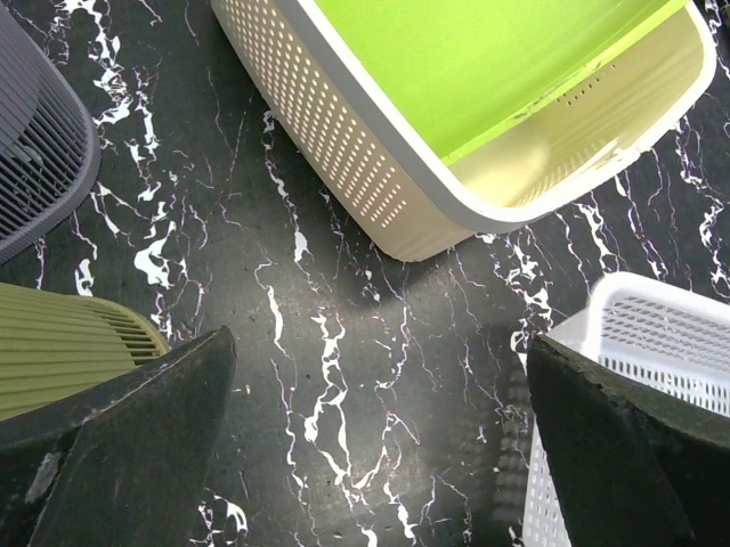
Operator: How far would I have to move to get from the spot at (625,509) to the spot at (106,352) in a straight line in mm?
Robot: 272
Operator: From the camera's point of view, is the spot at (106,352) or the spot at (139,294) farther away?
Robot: spot at (139,294)
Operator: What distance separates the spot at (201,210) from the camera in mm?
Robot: 442
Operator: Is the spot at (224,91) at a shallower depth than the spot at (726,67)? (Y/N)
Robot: Y
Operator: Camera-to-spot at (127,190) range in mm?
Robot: 431
